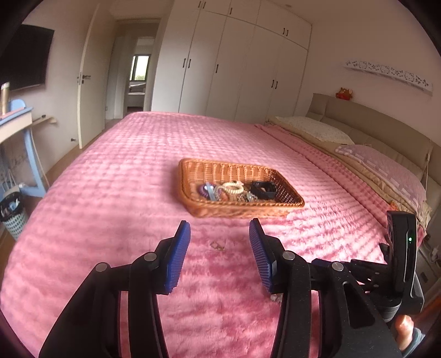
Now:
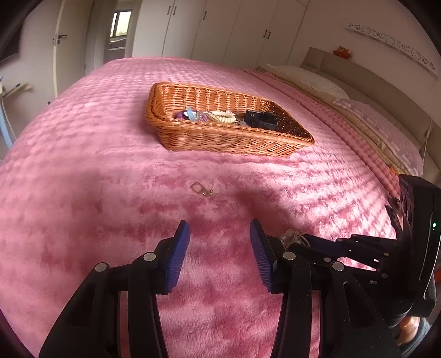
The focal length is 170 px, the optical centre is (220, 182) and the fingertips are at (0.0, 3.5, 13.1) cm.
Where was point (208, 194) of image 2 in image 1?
[222, 249]
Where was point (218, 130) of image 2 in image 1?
[229, 207]
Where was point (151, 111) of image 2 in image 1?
[182, 192]
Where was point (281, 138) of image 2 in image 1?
[276, 207]
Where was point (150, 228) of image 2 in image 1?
[185, 270]
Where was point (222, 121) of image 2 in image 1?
[233, 194]
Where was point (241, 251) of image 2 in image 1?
[241, 284]
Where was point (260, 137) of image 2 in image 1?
[259, 209]
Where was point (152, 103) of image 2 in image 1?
[182, 183]
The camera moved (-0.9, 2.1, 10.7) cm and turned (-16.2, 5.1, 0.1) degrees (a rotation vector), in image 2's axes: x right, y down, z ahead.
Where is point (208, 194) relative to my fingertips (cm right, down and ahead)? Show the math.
In image 1: (222, 249)
Lens distortion: small
With the camera's turn undone = (222, 249) rotated by (16.2, -5.1, -0.1) degrees = (207, 198)
Disparity in y = 198 - 194 = 4 px, too small to triangulate
Estimated depth ≈ 20.0 cm
Right of the camera = (x - centre x) × depth / focal length = (208 - 220) × 20.0 / 170 = -1.4 cm
Down from the camera = (y - centre y) × depth / focal length = (194 - 182) × 20.0 / 170 = 1.4 cm
From the fingertips = (right, down, depth) - fingertips = (-1.4, 1.4, 20.0) - (0.0, 3.5, 13.1) = (-1.4, -2.1, 6.9) cm
Is that point where the fingertips would close? no
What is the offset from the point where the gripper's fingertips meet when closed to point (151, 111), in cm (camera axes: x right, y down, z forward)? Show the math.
In image 1: (182, 192)
Lens distortion: too large to triangulate
Estimated depth ≈ 18.9 cm
Right of the camera ≈ -8.7 cm
Down from the camera ≈ -9.0 cm
From the fingertips = (right, down, depth) - fingertips = (-8.7, -9.0, 18.9) - (0.0, 3.5, 13.1) = (-8.7, -12.5, 5.8) cm
Is that point where the fingertips would close? no
